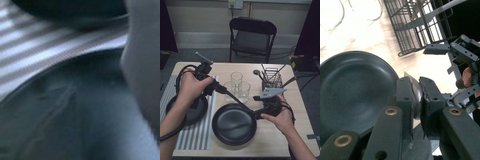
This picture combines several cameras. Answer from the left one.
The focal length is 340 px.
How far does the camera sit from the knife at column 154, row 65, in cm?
12.1 cm from the camera.
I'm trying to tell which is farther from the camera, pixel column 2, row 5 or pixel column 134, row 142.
It would be pixel column 2, row 5.
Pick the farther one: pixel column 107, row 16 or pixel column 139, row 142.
That's pixel column 107, row 16.
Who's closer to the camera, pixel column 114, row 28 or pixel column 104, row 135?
It's pixel column 104, row 135.
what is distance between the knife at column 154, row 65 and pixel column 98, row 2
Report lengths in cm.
Roughly 28.0 cm.
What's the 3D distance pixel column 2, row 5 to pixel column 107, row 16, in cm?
Just about 13.8 cm.
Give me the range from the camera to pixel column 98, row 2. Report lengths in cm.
38.9 cm.
